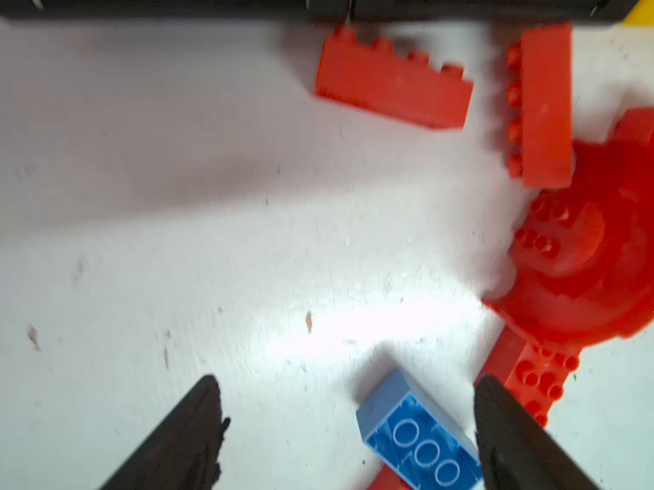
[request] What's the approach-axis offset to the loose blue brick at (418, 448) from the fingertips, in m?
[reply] About 0.046 metres along the axis.
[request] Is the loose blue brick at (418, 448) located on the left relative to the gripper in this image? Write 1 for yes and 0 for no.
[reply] 0
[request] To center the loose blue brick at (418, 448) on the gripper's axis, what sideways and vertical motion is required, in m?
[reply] It's 0.036 metres to the right and 0.100 metres down.
